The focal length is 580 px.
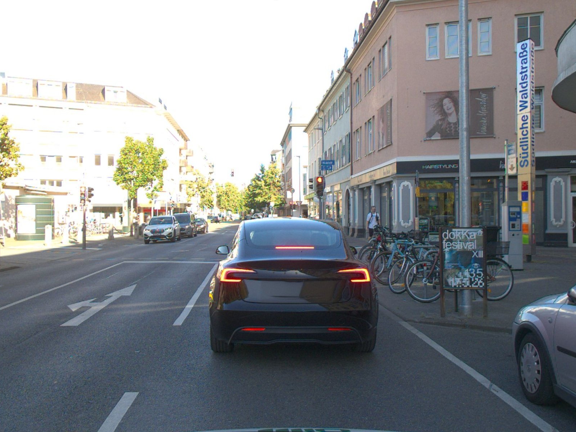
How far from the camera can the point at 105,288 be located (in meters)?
12.2

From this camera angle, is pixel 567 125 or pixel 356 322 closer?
pixel 356 322

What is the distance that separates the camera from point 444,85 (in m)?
27.0

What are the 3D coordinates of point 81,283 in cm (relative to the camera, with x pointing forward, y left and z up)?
(1343, 480, -149)

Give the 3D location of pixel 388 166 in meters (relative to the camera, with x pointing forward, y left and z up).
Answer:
(28.99, -5.02, 2.37)

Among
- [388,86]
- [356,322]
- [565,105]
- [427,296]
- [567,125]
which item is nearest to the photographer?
[356,322]

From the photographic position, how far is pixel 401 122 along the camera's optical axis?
27.5 metres

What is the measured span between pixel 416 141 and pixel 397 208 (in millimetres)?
3110

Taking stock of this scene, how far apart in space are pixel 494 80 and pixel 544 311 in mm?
23594

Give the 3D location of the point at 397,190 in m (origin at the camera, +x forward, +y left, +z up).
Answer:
(27.57, -5.17, 1.12)

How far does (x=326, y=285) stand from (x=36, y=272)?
1364 centimetres

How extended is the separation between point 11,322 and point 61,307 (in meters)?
1.44

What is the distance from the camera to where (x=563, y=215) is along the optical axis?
25425 millimetres

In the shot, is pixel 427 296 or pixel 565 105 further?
pixel 565 105

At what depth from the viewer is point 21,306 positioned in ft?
32.7

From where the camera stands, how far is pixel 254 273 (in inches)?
229

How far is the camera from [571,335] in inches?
172

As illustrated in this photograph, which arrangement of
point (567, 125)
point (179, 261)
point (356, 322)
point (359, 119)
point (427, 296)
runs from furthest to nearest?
1. point (359, 119)
2. point (567, 125)
3. point (179, 261)
4. point (427, 296)
5. point (356, 322)

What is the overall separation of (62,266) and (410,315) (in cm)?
1326

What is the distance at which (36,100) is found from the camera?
77562 millimetres

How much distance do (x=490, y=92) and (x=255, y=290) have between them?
2349cm

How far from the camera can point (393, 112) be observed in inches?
1118

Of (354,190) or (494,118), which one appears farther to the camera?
(354,190)
